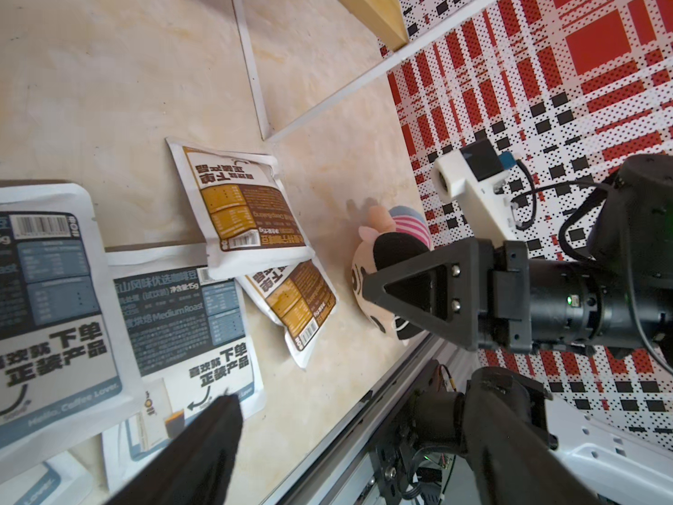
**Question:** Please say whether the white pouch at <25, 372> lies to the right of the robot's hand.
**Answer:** nope

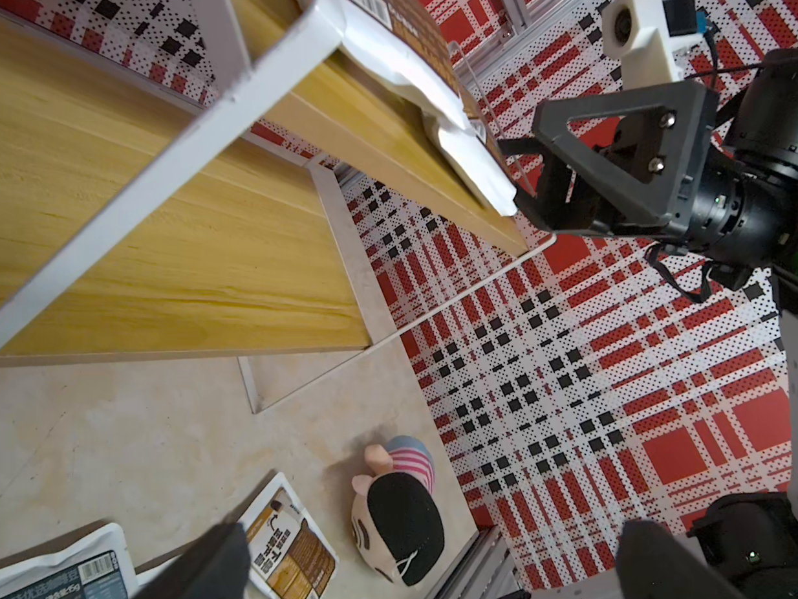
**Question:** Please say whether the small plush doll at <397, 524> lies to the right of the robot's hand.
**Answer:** nope

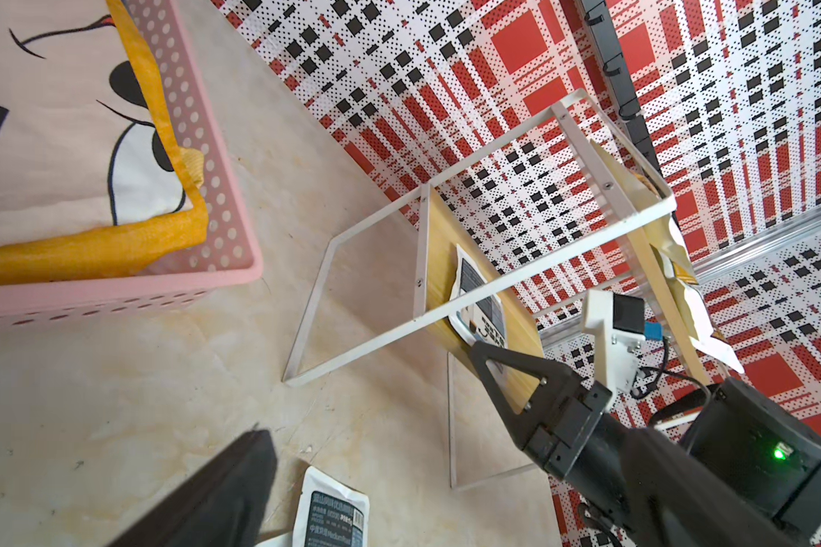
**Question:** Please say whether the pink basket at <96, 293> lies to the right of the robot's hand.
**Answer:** nope

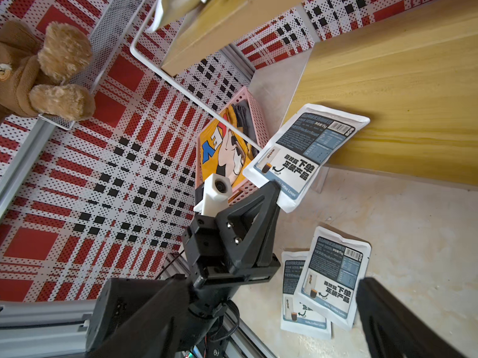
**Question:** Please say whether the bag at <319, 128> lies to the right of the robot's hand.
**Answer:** yep

